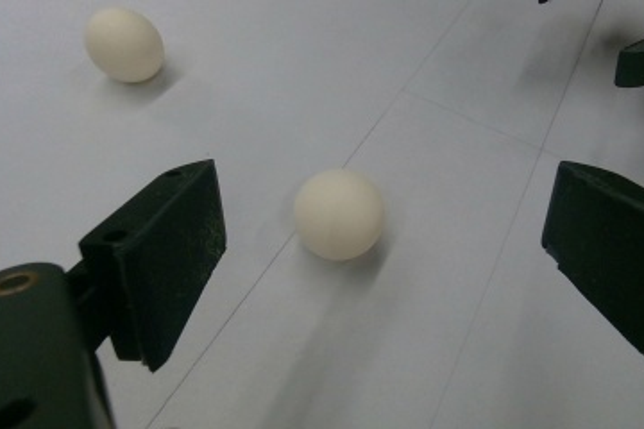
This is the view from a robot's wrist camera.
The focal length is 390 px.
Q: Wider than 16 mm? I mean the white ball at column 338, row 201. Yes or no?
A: Yes
